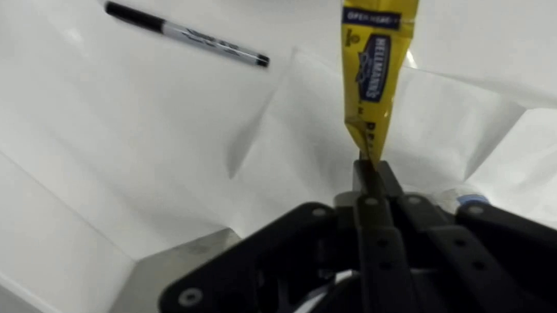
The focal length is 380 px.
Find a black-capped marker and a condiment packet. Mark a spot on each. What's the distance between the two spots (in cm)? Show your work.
Black-capped marker: pixel (187, 34), depth ≈ 32.1 cm
Condiment packet: pixel (377, 63), depth ≈ 14.7 cm
Difference across the image ≈ 14.1 cm
Depth difference = 32.1 − 14.7 = 17.4 cm
Total distance = √(difference across the image² + depth difference²) = √(14.1² + 17.4²) = 22.4 cm
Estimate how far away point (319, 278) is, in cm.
12.2
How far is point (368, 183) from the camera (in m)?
0.143
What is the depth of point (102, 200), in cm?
44.5
